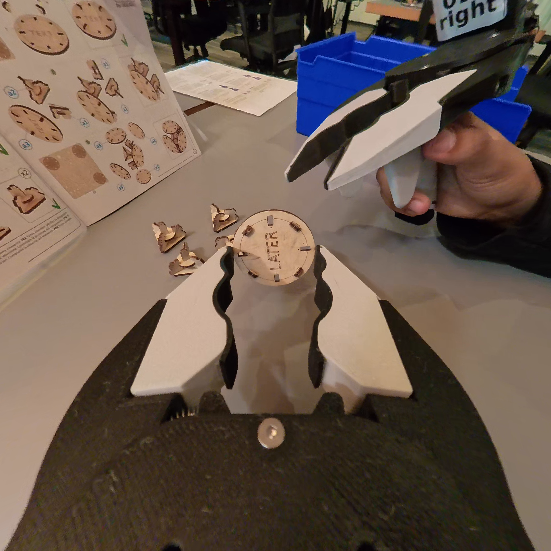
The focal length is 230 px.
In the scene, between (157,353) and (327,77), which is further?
(327,77)

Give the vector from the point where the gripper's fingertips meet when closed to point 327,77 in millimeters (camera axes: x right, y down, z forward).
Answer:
(69, -250, 157)

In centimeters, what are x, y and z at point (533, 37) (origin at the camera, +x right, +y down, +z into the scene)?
(14.6, -13.5, 13.1)

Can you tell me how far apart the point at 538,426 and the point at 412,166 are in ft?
0.643

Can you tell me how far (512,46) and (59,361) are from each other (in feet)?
1.114

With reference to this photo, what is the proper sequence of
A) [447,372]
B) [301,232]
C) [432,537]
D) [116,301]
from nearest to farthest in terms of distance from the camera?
[432,537] → [447,372] → [301,232] → [116,301]

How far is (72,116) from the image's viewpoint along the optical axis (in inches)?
8.25

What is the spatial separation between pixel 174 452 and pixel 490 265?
0.319 metres

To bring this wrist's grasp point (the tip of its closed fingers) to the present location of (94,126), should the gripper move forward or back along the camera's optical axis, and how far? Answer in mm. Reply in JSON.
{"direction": "forward", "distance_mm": 72}

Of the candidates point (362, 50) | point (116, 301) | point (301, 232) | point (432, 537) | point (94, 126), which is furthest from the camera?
point (362, 50)

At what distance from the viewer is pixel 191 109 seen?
0.422 m

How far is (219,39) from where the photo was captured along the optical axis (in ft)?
9.639

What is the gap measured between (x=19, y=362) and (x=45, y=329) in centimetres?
2.4

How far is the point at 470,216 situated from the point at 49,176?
1.234ft

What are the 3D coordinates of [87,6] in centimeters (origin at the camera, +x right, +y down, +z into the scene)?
(-16.8, -24.0, 20.6)

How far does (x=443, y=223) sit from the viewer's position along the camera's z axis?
241 mm

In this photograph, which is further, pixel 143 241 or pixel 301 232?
pixel 143 241

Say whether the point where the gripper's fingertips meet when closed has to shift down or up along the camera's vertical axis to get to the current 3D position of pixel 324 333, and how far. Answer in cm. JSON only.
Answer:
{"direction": "down", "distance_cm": 3.4}

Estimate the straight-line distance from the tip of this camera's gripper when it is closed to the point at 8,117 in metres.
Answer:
0.234

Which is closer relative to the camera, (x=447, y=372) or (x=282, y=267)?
(x=447, y=372)

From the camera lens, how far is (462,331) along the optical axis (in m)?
0.196

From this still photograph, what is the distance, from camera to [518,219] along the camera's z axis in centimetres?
20.1

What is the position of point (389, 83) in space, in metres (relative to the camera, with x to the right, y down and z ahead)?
(0.083, -0.141, 0.170)

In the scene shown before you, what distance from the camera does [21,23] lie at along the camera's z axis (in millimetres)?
177

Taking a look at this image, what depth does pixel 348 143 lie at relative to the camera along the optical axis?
0.119 metres

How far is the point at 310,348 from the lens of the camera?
7.23 inches
